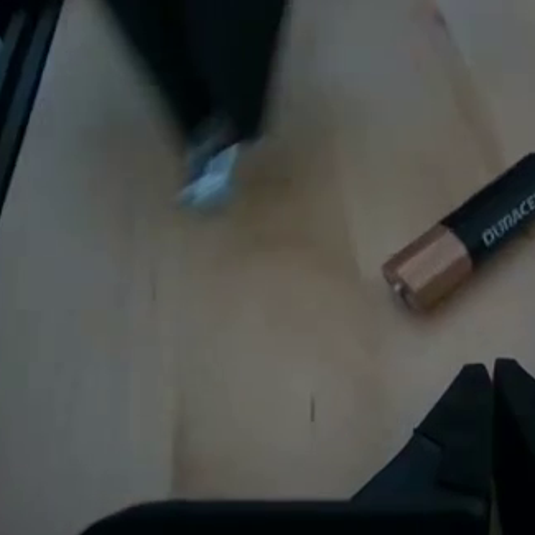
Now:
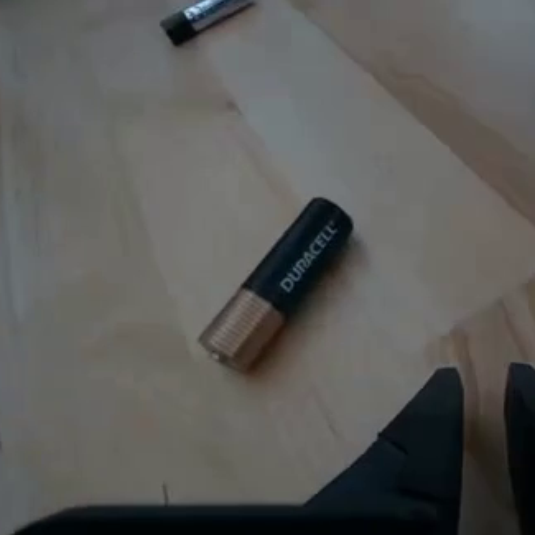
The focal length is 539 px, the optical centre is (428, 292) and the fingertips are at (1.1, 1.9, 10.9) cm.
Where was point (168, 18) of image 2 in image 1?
out of view
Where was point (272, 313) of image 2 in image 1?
[465, 260]
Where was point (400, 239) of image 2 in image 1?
out of view
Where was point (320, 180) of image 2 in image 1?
[532, 137]
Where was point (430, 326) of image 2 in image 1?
out of view
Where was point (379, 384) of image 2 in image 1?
out of view
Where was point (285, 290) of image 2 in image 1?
[484, 242]
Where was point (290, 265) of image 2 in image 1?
[496, 218]
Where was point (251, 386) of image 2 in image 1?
[424, 328]
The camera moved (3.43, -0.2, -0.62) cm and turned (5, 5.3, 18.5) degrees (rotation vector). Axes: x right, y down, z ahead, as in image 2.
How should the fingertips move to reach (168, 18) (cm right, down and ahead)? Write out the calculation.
Match in image 1: out of view, so can't triangulate
Depth ≈ 24.0 cm
Right of the camera ≈ -11.7 cm
Down from the camera ≈ -12.4 cm
Offset = (right, down, depth) - fingertips = (-11.7, -12.4, 24.0) - (1.1, 1.9, 10.9) = (-12.8, -14.3, 13.1) cm
Between the fingers? no
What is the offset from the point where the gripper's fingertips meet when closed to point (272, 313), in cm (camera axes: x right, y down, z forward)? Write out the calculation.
Match in image 1: (465, 260)
Lens distortion: small
Without the rotation = (465, 260) rotated by (-5, -5.3, -18.5) degrees = (411, 304)
Parallax in x = 411 - 272 = 139 px
Pixels from centre = 411 - 428 = -17 px
Depth = (focal length * move right - pixels from centre * move ahead) / parallax = (539 * 3.43 - (-17) * (-0.62)) / 139 = (1848.77 - 10.54) / 139 = 1838.23 / 139 = 13.2 cm
Right of the camera = (x - centre x) * depth / focal length = (272 - 428) * 13.2 / 539 = -3.8 cm
Down from the camera = (y - centre y) * depth / focal length = (313 - 292) * 13.2 / 539 = 0.5 cm
Offset = (right, down, depth) - fingertips = (-3.8, 0.5, 13.2) - (1.1, 1.9, 10.9) = (-4.9, -1.4, 2.3) cm
Between the fingers? no
